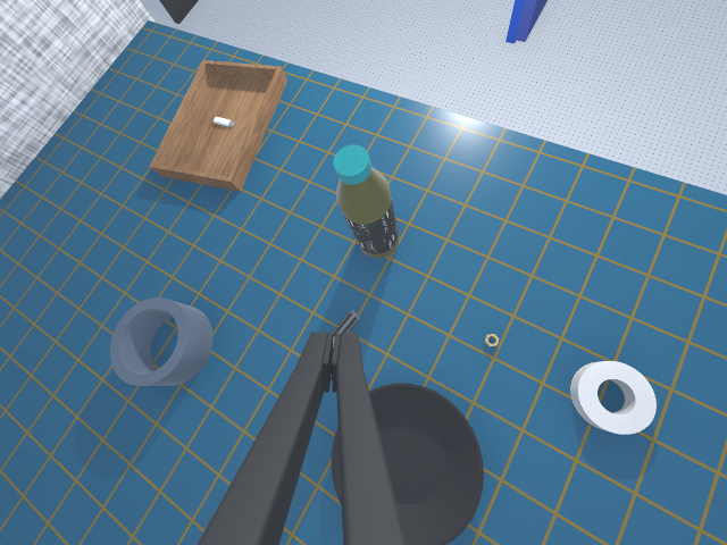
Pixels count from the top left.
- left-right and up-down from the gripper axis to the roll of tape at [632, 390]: 26.2 cm right, 17.0 cm down
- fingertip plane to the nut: 21.7 cm
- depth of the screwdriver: 39.7 cm
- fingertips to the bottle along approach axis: 21.7 cm
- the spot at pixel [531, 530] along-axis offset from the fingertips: 9.7 cm
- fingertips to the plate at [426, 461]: 7.2 cm right, 25.6 cm down, 14.3 cm forward
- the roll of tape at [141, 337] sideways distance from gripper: 27.5 cm left
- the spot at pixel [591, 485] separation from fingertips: 35.6 cm
